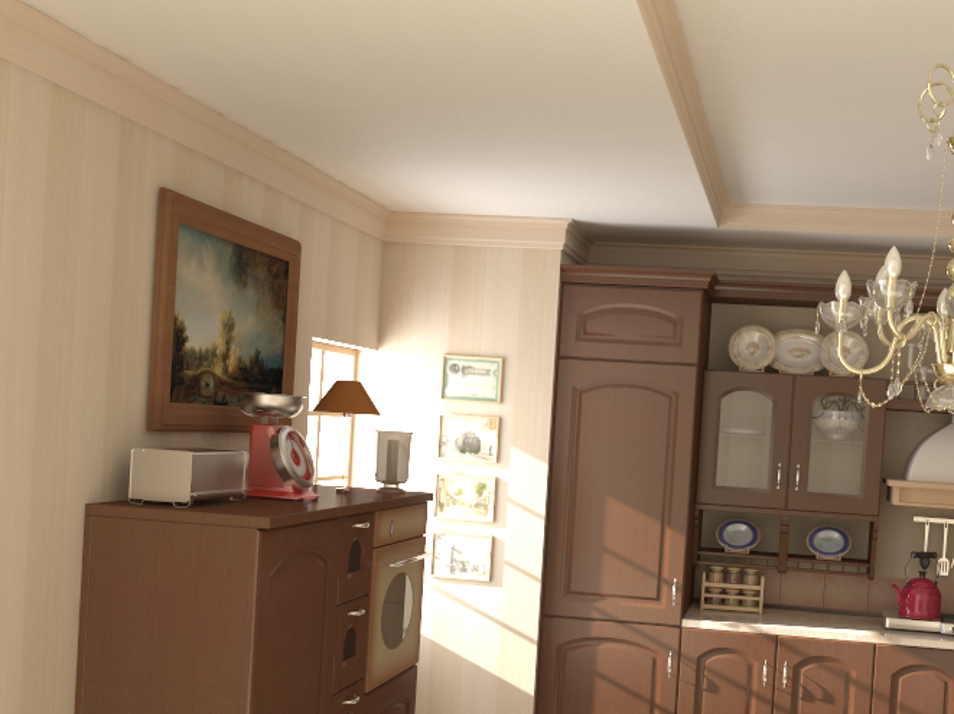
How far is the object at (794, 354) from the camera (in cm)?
580.5
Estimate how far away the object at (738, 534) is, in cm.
586.0
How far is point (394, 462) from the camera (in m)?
4.572
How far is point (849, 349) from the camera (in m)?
5.686
